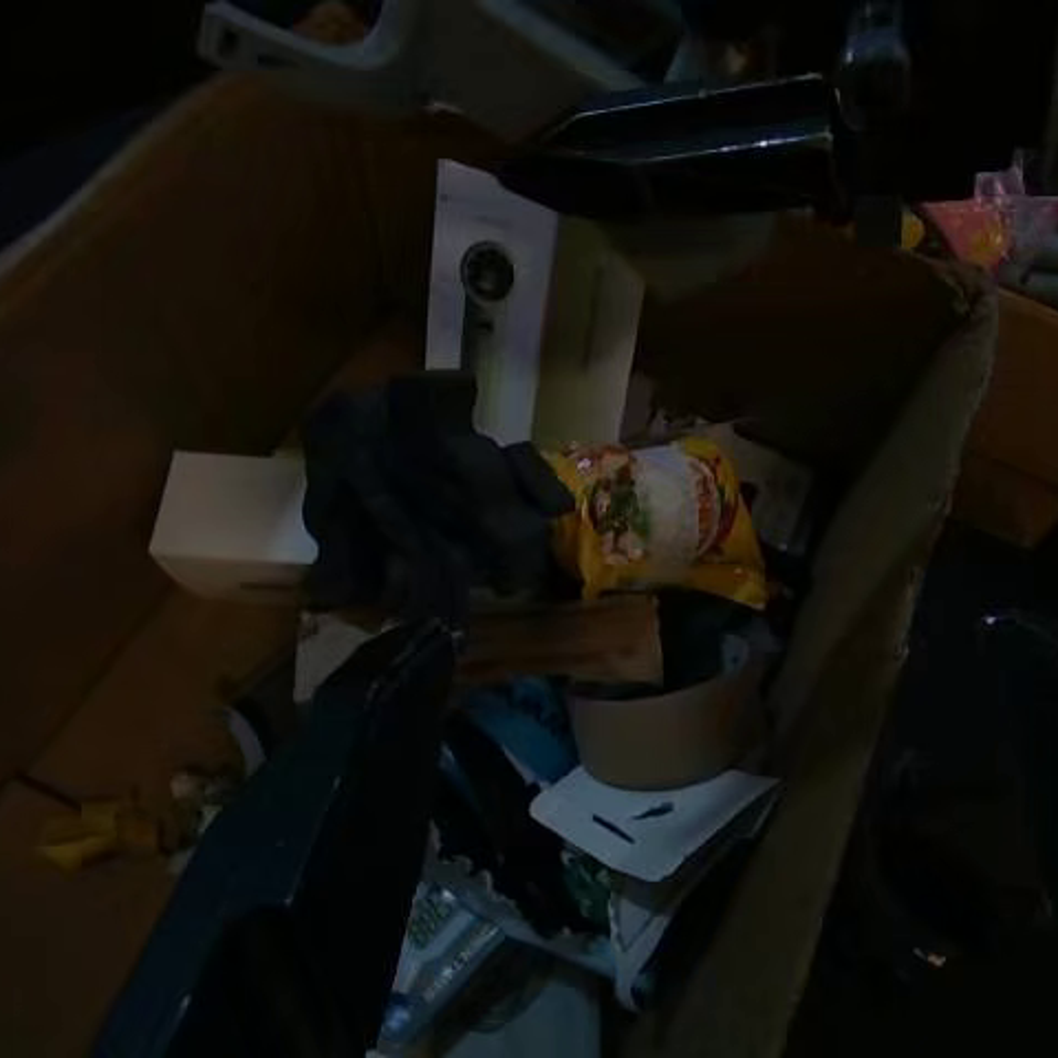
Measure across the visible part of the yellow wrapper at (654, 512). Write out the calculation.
Actual size ≈ 5.4 cm
Edges: (649, 447), (661, 586)
Apparent size = sqrt((661 - 649)^2 + (586 - 447)^2) = 140 px
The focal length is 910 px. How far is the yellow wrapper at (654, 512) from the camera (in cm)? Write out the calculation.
Depth = focal length * actual size / apparent size = 910 * 5.4 / 140 = 35.1 cm
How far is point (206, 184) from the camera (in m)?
0.321
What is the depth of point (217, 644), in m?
0.394
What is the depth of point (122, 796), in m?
0.359
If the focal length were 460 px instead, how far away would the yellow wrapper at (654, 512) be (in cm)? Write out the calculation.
Depth = focal length * actual size / apparent size = 460 * 5.4 / 140 = 17.7 cm
